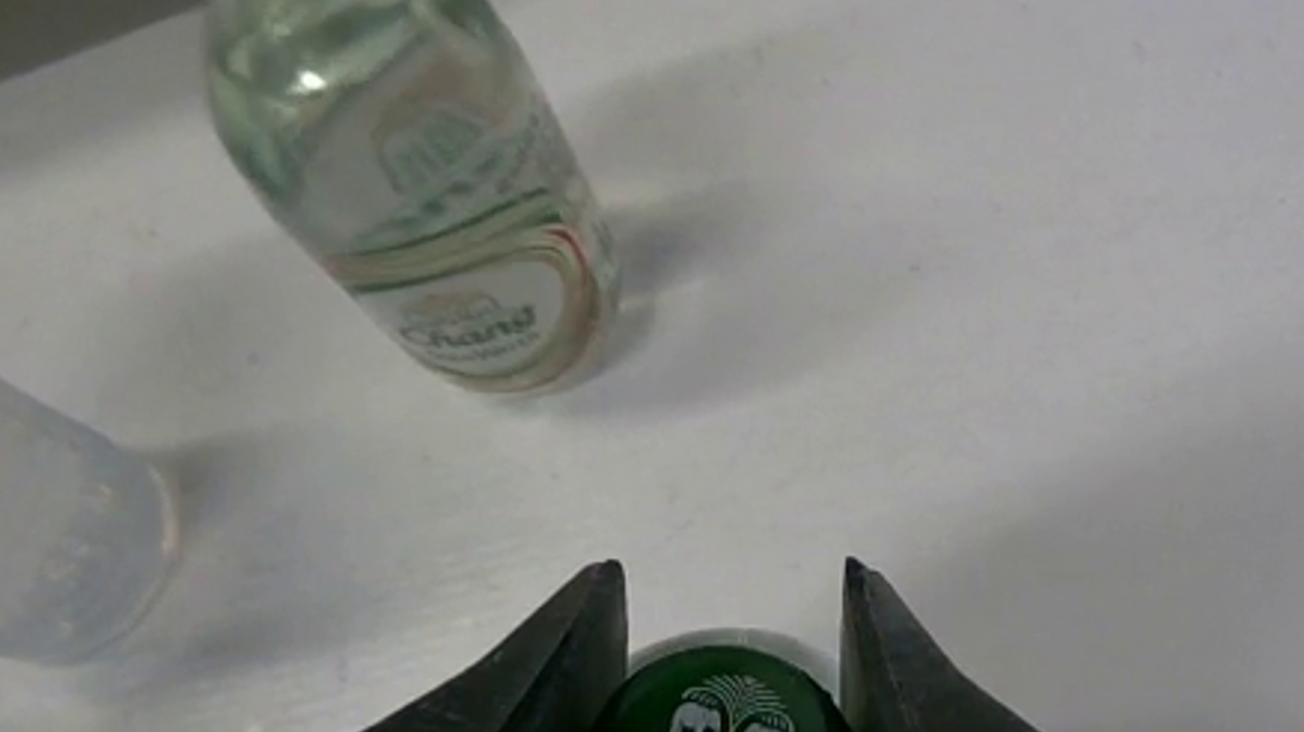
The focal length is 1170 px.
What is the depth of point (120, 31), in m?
0.402
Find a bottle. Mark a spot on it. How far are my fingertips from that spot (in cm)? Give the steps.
Where the fingertips would meet: pixel (733, 603), depth ≈ 14.9 cm
Bottle: pixel (376, 105), depth ≈ 22.0 cm
Ahead = object depth − fingertip depth = 22.0 − 14.9 = 7.1 cm
Right of the fingertips ≈ -7.0 cm
Down from the fingertips ≈ -8.5 cm
Total distance = √(ahead² + right² + down²) = √(7.1² + (-7.0)² + (-8.5)²) = 13.1 cm
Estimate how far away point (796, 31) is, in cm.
36.3
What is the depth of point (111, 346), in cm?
35.8
